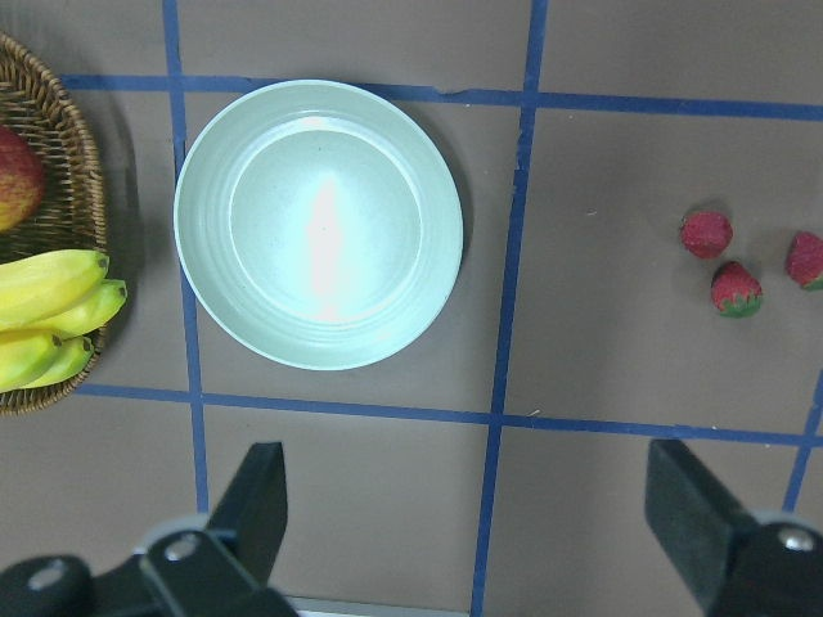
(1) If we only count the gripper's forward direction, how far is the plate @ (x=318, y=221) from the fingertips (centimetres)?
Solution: 28.1 cm
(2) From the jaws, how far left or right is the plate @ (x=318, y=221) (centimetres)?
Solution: left 9.2 cm
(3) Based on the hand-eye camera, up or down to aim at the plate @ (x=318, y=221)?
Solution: up
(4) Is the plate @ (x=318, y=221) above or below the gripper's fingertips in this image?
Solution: above
